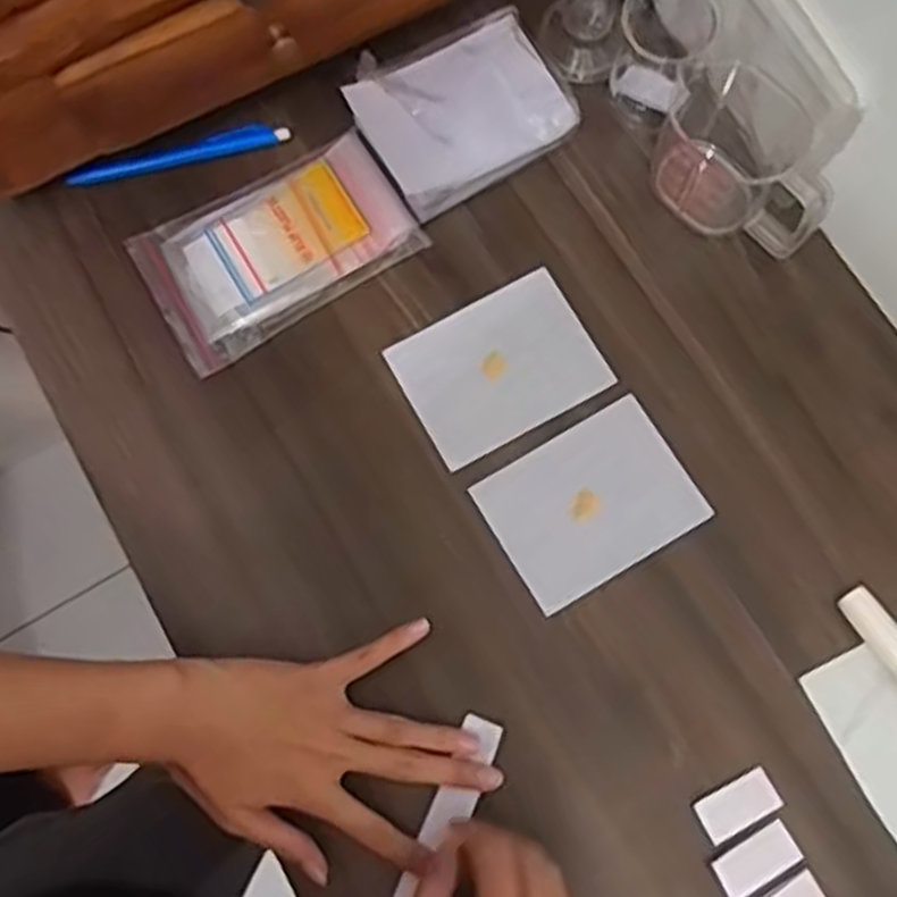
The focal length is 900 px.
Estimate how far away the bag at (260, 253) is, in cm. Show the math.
Edges: (162, 317), (392, 187)
True size across the view: about 15.8 cm
Size in pixels = sqrt((392 - 162)^2 + (317 - 187)^2) = 264 px
Depth = focal length * true size / size in pixels = 900 * 15.8 / 264 = 53.9 cm
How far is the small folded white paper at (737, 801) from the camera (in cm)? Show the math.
Edges: (702, 826), (772, 784)
True size across the view: about 4.2 cm
Size in pixels = sqrt((772 - 702)^2 + (826 - 784)^2) = 82 px
Depth = focal length * true size / size in pixels = 900 * 4.2 / 82 = 46.1 cm
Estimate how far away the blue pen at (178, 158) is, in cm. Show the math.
Edges: (65, 181), (289, 128)
True size across the view: about 14.3 cm
Size in pixels = sqrt((289 - 65)^2 + (181 - 128)^2) = 230 px
Depth = focal length * true size / size in pixels = 900 * 14.3 / 230 = 56.0 cm
